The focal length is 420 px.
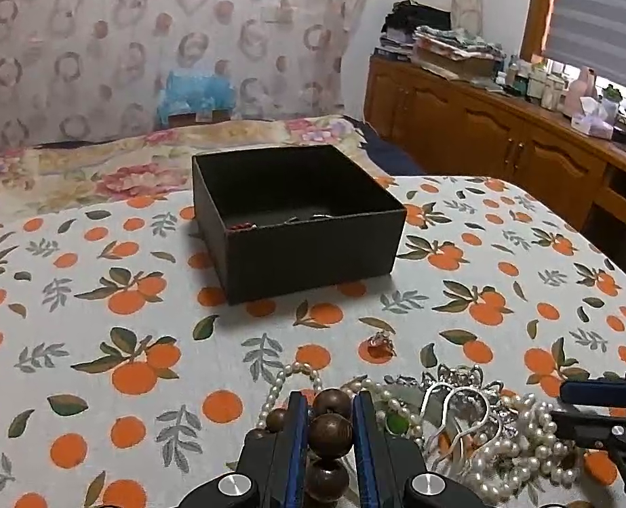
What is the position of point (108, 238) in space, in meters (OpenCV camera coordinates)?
(-0.173, -0.017, 0.324)

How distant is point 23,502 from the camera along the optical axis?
0.139 m

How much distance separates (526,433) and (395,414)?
0.254 ft

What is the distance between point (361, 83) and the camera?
2.324 metres

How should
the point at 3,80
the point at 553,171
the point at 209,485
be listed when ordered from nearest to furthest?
the point at 209,485
the point at 553,171
the point at 3,80

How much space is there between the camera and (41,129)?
5.608ft

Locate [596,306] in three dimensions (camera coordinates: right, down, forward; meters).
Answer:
(0.256, 0.041, 0.312)

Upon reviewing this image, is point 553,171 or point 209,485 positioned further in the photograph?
point 553,171

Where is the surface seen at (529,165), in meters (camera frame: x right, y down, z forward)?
(0.810, -0.355, 1.409)

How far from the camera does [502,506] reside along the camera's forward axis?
0.538ft

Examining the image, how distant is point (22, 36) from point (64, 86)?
36.7 centimetres

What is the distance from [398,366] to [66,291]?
0.237 meters

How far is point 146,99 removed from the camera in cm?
190.8

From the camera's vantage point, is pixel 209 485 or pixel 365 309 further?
pixel 365 309

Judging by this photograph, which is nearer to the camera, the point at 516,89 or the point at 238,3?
the point at 516,89

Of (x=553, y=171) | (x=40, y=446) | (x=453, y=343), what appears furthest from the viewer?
(x=553, y=171)

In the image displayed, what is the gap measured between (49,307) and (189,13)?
2000 mm

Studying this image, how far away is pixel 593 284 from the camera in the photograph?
340mm

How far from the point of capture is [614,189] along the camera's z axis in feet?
3.637

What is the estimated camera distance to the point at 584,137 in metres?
1.176

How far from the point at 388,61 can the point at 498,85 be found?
0.680m

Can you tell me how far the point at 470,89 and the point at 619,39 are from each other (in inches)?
30.36

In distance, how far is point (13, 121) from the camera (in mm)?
1612
